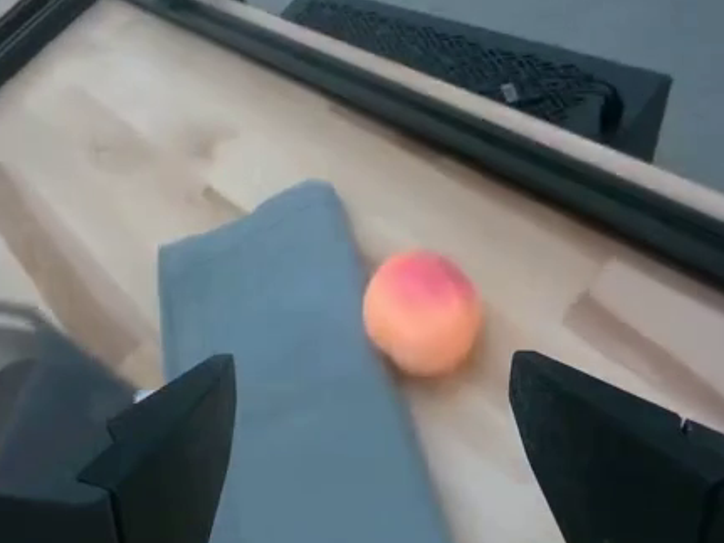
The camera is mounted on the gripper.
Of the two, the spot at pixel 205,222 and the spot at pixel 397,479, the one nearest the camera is the spot at pixel 397,479.
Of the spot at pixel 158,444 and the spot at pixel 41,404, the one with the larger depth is the spot at pixel 41,404.
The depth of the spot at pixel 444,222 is 11.6 inches.
